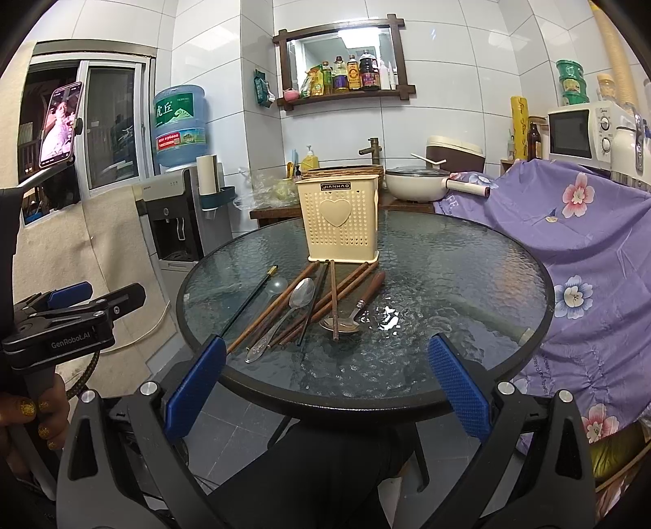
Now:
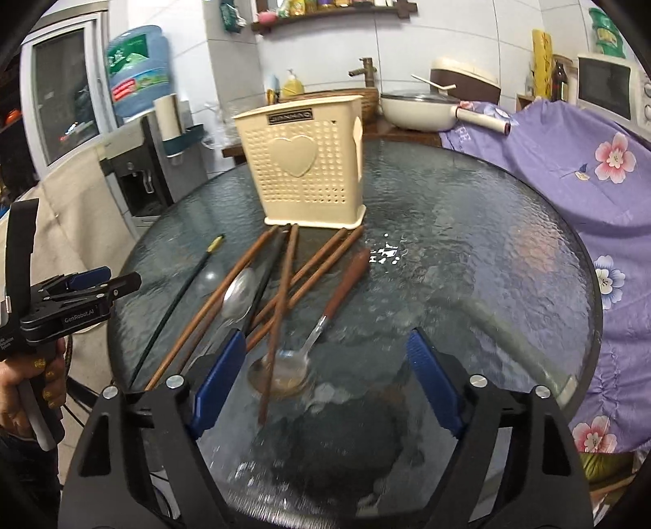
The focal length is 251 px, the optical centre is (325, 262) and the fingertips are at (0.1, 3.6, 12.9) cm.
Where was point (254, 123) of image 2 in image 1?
[311, 188]
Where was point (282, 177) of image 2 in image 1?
[326, 226]
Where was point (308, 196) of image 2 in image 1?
[342, 240]
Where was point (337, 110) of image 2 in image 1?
[367, 184]
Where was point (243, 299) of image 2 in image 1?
[309, 292]
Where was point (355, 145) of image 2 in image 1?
[375, 207]
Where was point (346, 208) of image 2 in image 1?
[368, 249]
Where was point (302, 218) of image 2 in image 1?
[336, 256]
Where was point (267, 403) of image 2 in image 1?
[337, 332]
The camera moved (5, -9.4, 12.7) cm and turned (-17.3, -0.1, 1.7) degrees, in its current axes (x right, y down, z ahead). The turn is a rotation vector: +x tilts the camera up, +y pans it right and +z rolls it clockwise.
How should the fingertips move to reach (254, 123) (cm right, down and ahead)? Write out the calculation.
In image 1: (311, 188)
Lens distortion: too large to triangulate
Estimated depth ~ 24.2 cm
Right of the camera ~ -7.9 cm
Down from the camera ~ -15.5 cm
Offset = (right, down, depth) - fingertips = (-7.9, -15.5, 24.2) - (0.1, 3.6, 12.9) = (-8.0, -19.1, 11.3) cm
Between the fingers? no
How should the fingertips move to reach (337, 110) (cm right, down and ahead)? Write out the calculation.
In image 1: (367, 184)
Lens distortion: large, but it has little effect on this depth
Corrected for the turn = (367, 184) rotated by (17.3, 0.1, -1.7) degrees = (370, 88)
Disparity in x = 370 - 337 = 33 px
Pixels from centre = 370 - 325 = 45 px
Depth = (focal length * move right - pixels from centre * move ahead) / disparity = (251 * 5 - 45 * 12.7) / 33 = (1255 - 571.5) / 33 = 683.5 / 33 = 20.7 cm
Right of the camera ~ 1.2 cm
Down from the camera ~ -14.4 cm
Offset = (right, down, depth) - fingertips = (1.2, -14.4, 20.7) - (0.1, 3.6, 12.9) = (1.1, -18.0, 7.8) cm
Between the fingers? no
